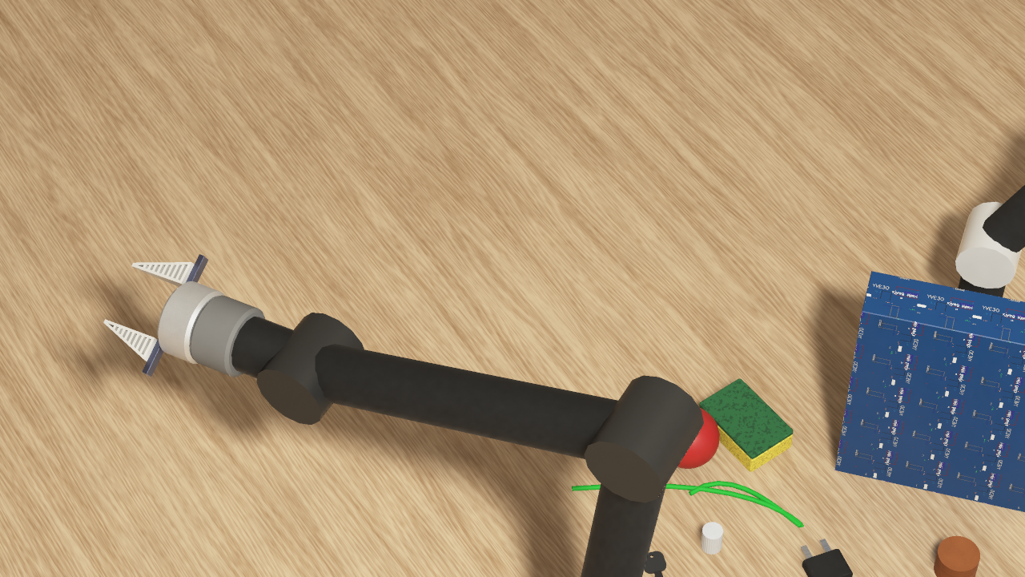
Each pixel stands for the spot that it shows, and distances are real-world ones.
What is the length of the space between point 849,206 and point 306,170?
2.197ft

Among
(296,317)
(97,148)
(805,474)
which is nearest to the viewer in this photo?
(805,474)

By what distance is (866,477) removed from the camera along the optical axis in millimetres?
2263

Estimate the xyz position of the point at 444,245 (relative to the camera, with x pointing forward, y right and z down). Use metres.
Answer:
(2.495, -0.082, -0.051)

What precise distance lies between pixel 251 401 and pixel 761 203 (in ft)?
2.18

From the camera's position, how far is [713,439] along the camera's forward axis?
7.354 ft

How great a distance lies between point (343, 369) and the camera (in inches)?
72.91

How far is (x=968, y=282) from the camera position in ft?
7.51

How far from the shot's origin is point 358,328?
241.4 centimetres

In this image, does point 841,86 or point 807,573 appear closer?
point 807,573

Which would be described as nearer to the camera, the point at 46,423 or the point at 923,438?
the point at 923,438

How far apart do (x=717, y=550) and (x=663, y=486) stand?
56.0 cm

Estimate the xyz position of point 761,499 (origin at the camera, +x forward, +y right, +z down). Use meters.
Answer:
(2.243, 0.270, 0.228)

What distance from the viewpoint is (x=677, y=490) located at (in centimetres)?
225.8

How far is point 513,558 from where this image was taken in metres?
2.21

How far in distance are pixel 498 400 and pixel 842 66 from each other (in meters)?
1.10

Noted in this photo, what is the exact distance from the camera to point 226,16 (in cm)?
276.7
